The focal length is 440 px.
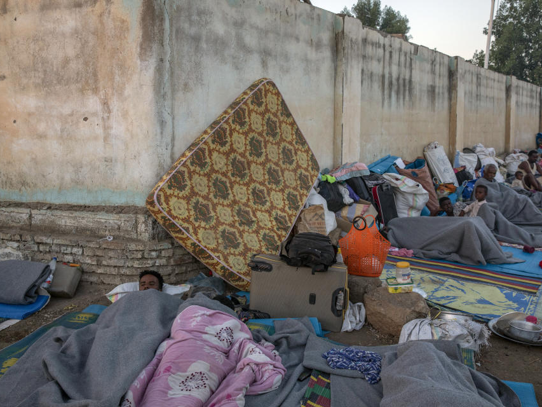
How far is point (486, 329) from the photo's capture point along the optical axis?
3356 millimetres

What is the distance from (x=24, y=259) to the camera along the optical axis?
4.77 metres

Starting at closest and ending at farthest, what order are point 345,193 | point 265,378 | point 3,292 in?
point 265,378 → point 3,292 → point 345,193

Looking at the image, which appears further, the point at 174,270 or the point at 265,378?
the point at 174,270

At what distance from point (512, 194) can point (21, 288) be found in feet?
23.0

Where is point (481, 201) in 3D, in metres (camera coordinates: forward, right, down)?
(6.34, 2.98, -0.02)

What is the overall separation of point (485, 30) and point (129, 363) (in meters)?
28.9

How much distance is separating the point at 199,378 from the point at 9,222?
3.64 metres

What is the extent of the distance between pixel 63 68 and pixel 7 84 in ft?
2.85

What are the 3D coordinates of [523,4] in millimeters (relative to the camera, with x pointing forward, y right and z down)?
(24157, 13589, -10736)

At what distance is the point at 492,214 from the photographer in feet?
20.6

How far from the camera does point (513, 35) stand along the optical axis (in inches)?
954

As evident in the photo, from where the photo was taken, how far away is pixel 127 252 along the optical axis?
4.32 meters

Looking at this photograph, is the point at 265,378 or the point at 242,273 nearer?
the point at 265,378

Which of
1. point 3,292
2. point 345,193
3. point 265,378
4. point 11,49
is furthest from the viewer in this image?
point 345,193

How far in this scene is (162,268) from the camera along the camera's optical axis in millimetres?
4380

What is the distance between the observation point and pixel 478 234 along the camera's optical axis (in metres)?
5.25

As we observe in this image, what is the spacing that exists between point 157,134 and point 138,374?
2460 millimetres

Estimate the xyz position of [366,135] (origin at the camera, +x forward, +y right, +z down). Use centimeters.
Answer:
(769, 164, -117)

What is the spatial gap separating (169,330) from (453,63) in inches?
389

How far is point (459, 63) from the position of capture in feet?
34.5

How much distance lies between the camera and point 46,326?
3.60 metres

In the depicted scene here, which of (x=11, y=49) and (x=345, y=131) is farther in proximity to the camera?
(x=345, y=131)
